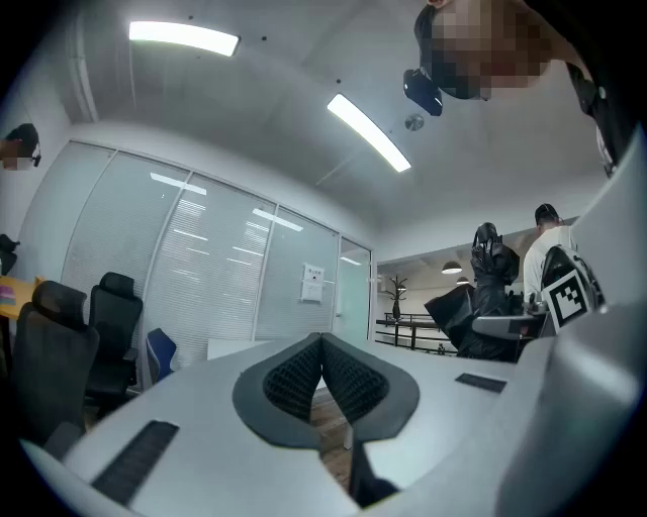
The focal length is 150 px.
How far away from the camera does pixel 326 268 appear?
2.111 metres

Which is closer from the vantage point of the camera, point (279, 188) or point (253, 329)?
point (253, 329)

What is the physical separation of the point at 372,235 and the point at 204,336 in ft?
9.903

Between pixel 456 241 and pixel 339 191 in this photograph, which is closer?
pixel 456 241

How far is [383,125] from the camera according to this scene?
1694 mm

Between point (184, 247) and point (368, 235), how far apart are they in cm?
280.2

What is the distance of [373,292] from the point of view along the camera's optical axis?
2.683 meters

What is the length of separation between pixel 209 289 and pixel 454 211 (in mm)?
3416

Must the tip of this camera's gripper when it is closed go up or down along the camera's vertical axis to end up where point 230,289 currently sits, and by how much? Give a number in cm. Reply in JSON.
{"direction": "down", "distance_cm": 24.6}

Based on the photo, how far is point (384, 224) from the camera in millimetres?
2946

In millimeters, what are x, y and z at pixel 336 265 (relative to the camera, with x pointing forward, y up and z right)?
(2230, -93, 227)

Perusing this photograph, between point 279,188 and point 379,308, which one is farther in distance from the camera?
point 379,308

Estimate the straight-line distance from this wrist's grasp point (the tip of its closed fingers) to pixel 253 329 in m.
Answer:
1.614

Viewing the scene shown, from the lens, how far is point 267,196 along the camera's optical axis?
1.706m

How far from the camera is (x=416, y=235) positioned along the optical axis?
2387 mm

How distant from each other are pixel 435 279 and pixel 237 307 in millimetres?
4659

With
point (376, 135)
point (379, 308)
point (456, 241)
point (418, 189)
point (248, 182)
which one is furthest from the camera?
point (379, 308)

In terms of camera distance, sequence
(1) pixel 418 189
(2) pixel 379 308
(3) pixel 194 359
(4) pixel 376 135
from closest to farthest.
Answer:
(3) pixel 194 359 → (4) pixel 376 135 → (1) pixel 418 189 → (2) pixel 379 308

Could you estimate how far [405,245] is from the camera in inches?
97.63

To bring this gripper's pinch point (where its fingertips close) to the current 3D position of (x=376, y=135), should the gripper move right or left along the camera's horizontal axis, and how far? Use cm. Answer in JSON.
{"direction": "right", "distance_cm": 54.6}

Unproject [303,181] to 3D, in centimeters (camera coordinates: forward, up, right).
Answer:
(209.3, 114.3, -24.8)

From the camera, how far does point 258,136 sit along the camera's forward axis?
1.707 meters

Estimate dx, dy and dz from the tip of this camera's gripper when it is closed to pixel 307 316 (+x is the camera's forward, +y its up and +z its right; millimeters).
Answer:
(1710, -666, -167)

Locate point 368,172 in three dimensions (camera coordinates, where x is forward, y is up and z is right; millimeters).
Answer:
(2411, 1530, 841)

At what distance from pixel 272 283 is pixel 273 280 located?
36mm

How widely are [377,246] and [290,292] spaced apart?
2.024m

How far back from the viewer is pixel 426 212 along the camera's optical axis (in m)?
2.319
